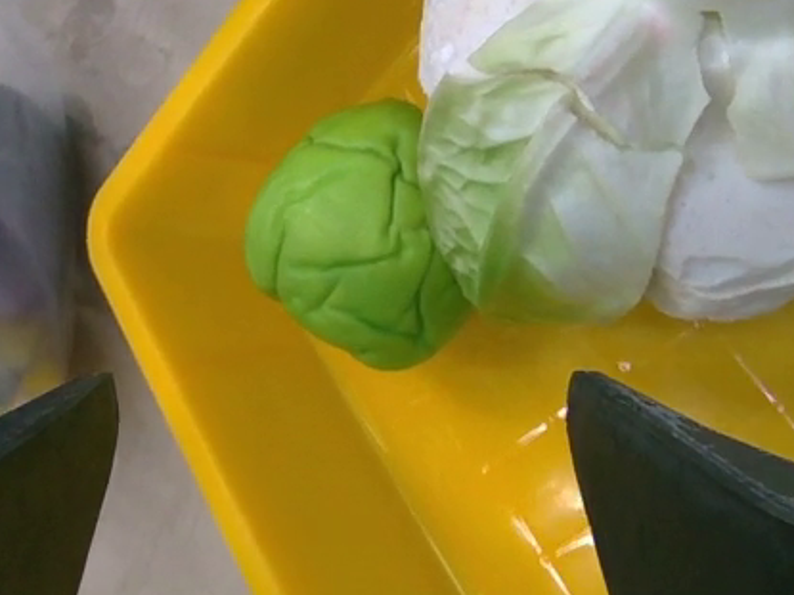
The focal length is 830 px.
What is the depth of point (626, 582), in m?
0.113
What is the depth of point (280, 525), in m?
0.226
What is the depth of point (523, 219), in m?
0.150
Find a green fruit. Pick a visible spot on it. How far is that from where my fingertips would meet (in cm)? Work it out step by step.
Where the fingertips would meet: pixel (334, 393), depth ~ 14.6 cm
Green fruit: pixel (347, 263), depth ~ 20.0 cm
Ahead = object depth - fingertip depth = 20.0 - 14.6 = 5.4 cm
Right of the fingertips ~ 0.2 cm
Down from the fingertips ~ -1.8 cm
Straight-line distance = sqrt(ahead**2 + right**2 + down**2) = sqrt(5.4**2 + 0.2**2 + (-1.8)**2) = 5.7 cm
